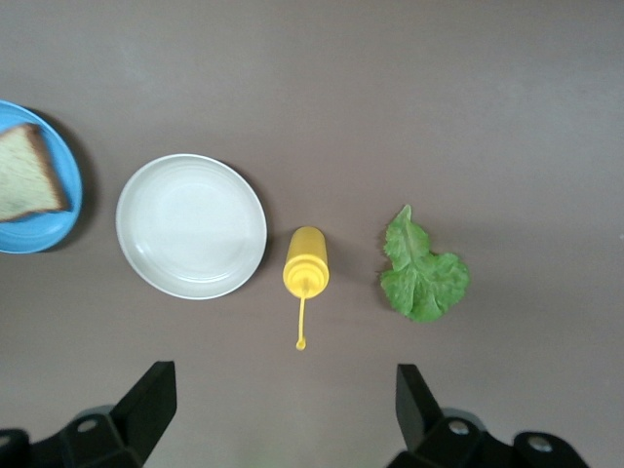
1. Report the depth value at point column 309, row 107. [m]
Approx. 0.479 m
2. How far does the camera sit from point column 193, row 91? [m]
Approx. 0.476 m
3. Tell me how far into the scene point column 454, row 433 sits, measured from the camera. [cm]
Approx. 10.1 cm
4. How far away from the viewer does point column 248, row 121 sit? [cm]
Approx. 48.4 cm
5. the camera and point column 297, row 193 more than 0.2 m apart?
Yes
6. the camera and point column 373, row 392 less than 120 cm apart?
Yes
